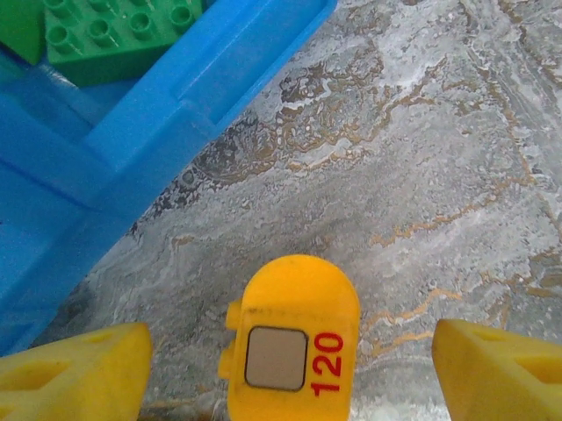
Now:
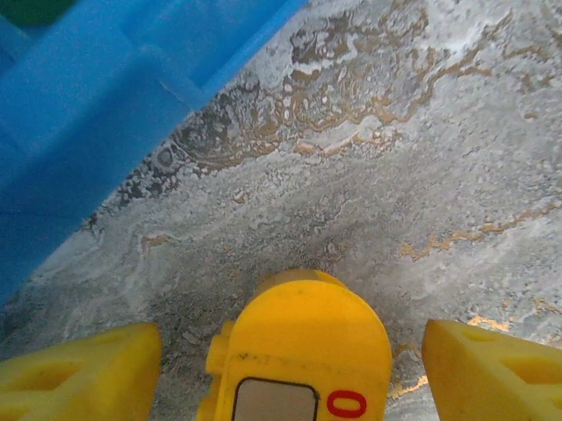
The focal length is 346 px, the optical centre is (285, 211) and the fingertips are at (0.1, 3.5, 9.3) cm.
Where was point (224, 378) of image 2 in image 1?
[239, 329]
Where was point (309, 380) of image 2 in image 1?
[301, 326]
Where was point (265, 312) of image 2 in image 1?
[267, 278]
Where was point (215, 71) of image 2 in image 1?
[226, 112]
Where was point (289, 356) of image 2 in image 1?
[285, 309]
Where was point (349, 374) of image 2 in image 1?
[330, 321]
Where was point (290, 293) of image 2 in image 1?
[284, 263]
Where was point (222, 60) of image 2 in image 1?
[231, 104]
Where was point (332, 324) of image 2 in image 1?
[315, 284]
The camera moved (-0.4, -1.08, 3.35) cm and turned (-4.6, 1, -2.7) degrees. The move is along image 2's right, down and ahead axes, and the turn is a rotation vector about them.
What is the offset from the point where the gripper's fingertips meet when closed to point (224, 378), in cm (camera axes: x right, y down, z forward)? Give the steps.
In image 1: (239, 329)
Lens distortion: small
Corrected for the turn = (239, 329) rotated by (4.6, -1, 2.7) degrees = (229, 297)
Parallax in y = 297 - 378 = -81 px
Pixels from centre = 297 - 211 = 86 px
Depth = (focal length * move down - pixels from centre * move ahead) / parallax = (346 * (-1.08) - 86 * 3.35) / (-81) = (-373.68 - 288.1) / (-81) = -661.78 / (-81) = 8.2 cm
Right of the camera = (x - centre x) * depth / focal length = (224 - 285) * 8.2 / 346 = -1.4 cm
Down from the camera = (y - centre y) * depth / focal length = (378 - 211) * 8.2 / 346 = 4.0 cm
From the fingertips = (right, down, depth) - fingertips = (-1.4, 4.0, 8.2) - (0.1, 3.5, 9.3) = (-1.5, 0.5, -1.1) cm
Is that point where the fingertips would close? yes
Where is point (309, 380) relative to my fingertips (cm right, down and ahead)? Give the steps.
In image 1: (301, 326)
Lens distortion: small
Corrected for the turn = (301, 326) rotated by (4.6, -1, 2.7) degrees = (290, 296)
Parallax in y = 296 - 380 = -84 px
Pixels from centre = 296 - 211 = 85 px
Depth = (focal length * move down - pixels from centre * move ahead) / parallax = (346 * (-1.08) - 85 * 3.35) / (-84) = (-373.68 - 284.75) / (-84) = -658.43 / (-84) = 7.8 cm
Right of the camera = (x - centre x) * depth / focal length = (309 - 285) * 7.8 / 346 = 0.5 cm
Down from the camera = (y - centre y) * depth / focal length = (380 - 211) * 7.8 / 346 = 3.8 cm
From the fingertips = (right, down, depth) - fingertips = (0.5, 3.8, 7.8) - (0.1, 3.5, 9.3) = (0.4, 0.3, -1.5) cm
Is that point where the fingertips would close? yes
